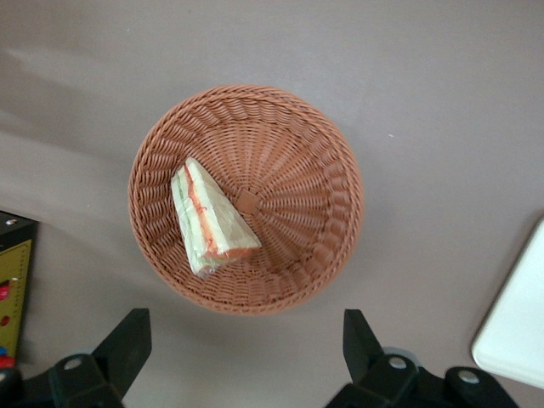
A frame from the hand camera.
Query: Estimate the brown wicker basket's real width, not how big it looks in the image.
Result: 28.8 cm, roughly.
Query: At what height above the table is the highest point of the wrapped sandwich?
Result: It reaches 12.9 cm.
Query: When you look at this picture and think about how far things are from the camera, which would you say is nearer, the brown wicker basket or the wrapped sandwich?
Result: Closer: the wrapped sandwich
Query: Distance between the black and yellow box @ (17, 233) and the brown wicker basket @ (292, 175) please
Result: About 37.3 cm, straight-line.
